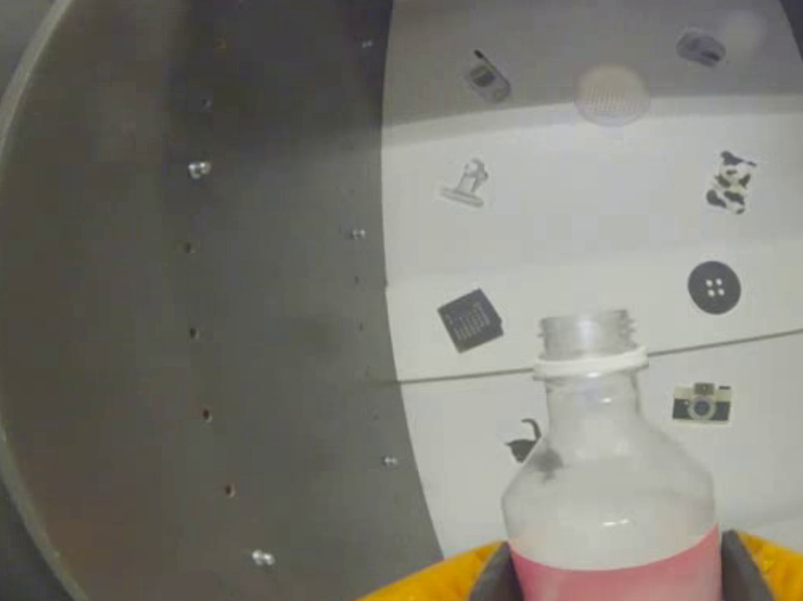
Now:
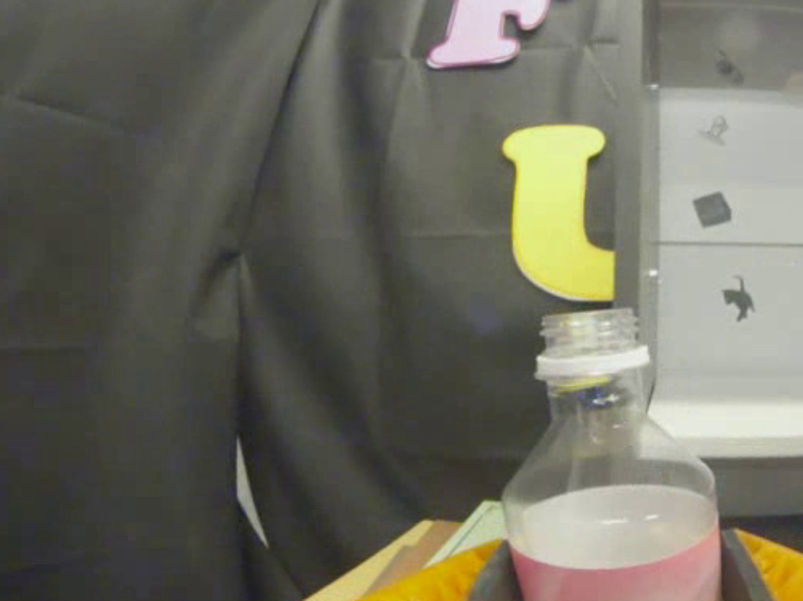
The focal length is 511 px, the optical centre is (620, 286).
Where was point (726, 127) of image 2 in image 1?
[485, 176]
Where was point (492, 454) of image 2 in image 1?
out of view
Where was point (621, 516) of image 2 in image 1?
moved
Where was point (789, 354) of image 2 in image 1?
hidden
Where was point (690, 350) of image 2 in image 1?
[482, 528]
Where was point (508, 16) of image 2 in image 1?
hidden
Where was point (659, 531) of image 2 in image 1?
moved
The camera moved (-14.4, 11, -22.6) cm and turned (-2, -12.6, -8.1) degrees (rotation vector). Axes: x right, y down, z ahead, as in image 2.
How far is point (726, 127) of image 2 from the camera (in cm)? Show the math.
Same point in image 1: (485, 176)
Lens distortion: too large to triangulate
Estimated depth ≈ 62.1 cm
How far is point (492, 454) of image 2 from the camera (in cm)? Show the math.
Same point in image 1: out of view, so can't triangulate
Estimated depth ≈ 83.6 cm
